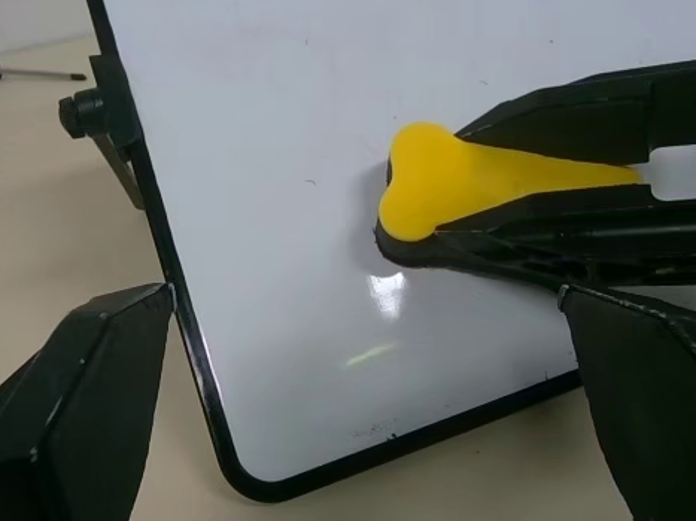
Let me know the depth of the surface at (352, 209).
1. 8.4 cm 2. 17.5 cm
2.
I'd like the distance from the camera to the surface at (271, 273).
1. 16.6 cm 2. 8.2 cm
1.
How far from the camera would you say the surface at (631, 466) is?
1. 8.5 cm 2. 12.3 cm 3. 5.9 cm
1.
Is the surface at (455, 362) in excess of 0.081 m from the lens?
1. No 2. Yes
2.
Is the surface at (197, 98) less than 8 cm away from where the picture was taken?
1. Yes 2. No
2.
